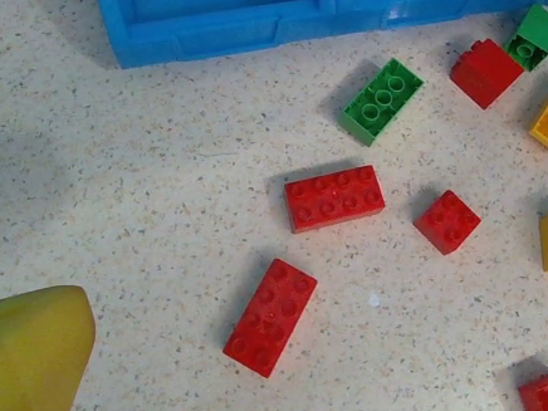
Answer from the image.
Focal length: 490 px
- Counting items across the picture from one side, which side, right or left, should you count from for the green lego at (371, 111) to be counted before the red lego at (270, 317)?
- Right.
- Scanning the picture left to right like English text, which would you reach first, the red lego at (270, 317) or the green lego at (371, 111)?
- The red lego.
- Which of the green lego at (371, 111) or the red lego at (270, 317) survives longer if the picture is cropped upward from its bottom?
- The green lego.
